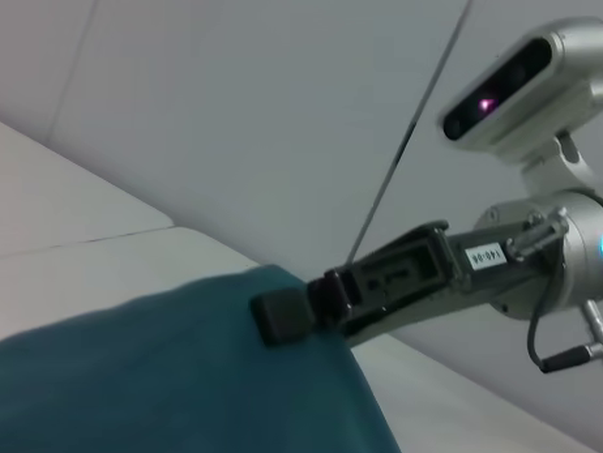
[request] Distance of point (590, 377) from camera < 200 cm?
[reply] yes
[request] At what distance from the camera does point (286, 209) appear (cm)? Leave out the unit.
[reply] 84.8
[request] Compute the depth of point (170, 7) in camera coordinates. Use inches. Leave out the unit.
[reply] 34.0
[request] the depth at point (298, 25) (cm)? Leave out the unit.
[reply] 82.0
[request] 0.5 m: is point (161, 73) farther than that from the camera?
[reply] yes
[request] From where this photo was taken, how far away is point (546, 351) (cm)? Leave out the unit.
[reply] 78.4
